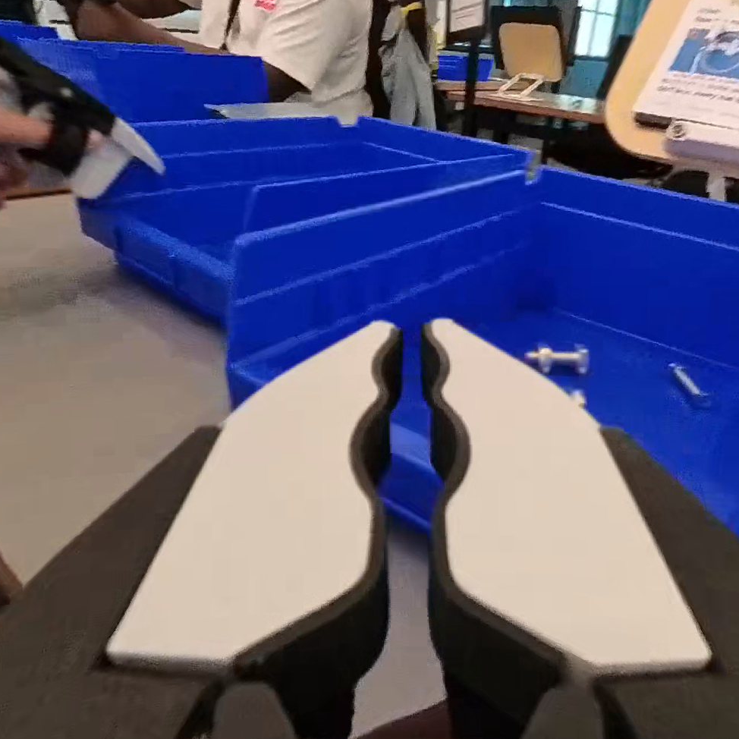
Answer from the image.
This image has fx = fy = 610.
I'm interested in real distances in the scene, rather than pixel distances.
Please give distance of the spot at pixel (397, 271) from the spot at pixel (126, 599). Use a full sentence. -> The spot at pixel (126, 599) lies at a distance from the spot at pixel (397, 271) of about 273mm.
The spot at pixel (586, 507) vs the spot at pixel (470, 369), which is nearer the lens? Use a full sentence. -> In the depth comparison of the spot at pixel (586, 507) and the spot at pixel (470, 369), the closer one is the spot at pixel (586, 507).
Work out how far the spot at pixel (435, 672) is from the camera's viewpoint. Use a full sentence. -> In camera coordinates, the spot at pixel (435, 672) has a depth of 195mm.
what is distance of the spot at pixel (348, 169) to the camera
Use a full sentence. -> Along the camera's viewing axis, the spot at pixel (348, 169) is 633mm out.
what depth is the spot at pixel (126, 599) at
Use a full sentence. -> The camera's distance to the spot at pixel (126, 599) comes out to 71mm.
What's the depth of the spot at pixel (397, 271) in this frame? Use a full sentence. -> The camera depth at the spot at pixel (397, 271) is 329mm.
